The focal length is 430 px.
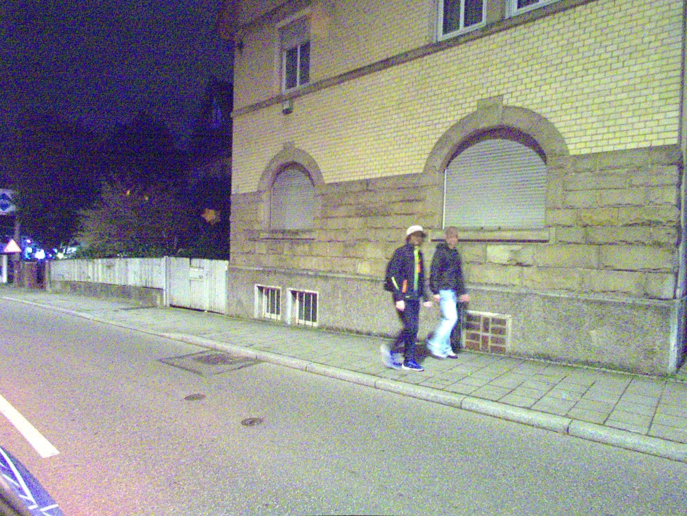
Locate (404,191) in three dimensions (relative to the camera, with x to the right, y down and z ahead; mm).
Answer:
(1049, -1108, 7366)

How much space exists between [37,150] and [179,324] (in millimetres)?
25408

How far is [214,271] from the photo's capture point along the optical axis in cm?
1164

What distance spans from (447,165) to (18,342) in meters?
8.72

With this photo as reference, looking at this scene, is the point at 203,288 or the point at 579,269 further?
the point at 203,288

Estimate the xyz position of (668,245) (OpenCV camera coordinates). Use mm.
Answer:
(3745, -144, 4848)

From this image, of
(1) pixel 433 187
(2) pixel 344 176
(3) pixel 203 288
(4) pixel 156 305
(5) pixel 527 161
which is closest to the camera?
(5) pixel 527 161

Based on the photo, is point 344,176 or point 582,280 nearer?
point 582,280

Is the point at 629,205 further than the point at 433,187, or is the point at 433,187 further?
the point at 433,187

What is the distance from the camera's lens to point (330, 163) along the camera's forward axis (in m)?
8.64

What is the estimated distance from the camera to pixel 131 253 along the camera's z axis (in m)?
16.1

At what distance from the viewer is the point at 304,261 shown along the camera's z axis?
9101 millimetres

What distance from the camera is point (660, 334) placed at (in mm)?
4917

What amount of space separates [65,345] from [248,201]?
4728 mm

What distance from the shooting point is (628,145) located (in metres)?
5.17

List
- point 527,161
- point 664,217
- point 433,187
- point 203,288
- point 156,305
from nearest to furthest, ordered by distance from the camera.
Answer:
point 664,217 < point 527,161 < point 433,187 < point 203,288 < point 156,305

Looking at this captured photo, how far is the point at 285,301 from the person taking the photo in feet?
31.0

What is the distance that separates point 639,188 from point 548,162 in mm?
1209

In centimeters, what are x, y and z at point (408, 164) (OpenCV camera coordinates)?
(113, -157, 736)

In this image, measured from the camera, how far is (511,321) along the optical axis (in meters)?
6.03

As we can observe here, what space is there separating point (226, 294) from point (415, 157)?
618 cm

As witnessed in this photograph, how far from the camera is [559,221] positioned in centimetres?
567

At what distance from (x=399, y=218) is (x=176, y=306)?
8479mm
